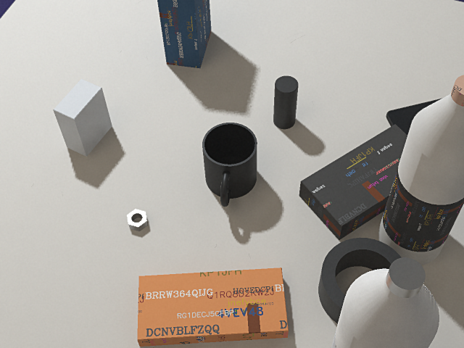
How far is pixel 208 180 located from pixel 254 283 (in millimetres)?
175

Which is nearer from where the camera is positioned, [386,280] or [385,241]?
[386,280]

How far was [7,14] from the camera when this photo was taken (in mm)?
1214

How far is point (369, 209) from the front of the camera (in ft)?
3.022

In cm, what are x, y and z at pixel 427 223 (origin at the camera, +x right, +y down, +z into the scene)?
(23.7, 6.0, 82.2)

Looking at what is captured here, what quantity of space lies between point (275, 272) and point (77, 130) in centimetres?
35.0

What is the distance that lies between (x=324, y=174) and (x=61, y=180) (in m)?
0.386

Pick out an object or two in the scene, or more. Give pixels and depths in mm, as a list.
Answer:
- cylinder (285, 101): 997 mm
- box (83, 117): 977 mm

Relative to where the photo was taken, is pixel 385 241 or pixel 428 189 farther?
pixel 385 241

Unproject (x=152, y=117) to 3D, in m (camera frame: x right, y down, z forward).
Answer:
(-0.125, -0.089, 1.071)

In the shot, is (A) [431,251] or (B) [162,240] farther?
(B) [162,240]

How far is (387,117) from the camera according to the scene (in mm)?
1052

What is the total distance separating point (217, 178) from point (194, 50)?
0.257 metres

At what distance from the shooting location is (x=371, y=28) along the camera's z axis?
46.19 inches

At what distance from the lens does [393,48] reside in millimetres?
1145

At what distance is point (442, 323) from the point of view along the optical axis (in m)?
0.866

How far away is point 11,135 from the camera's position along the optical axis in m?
1.057

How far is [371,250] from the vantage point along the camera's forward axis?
87.4 cm
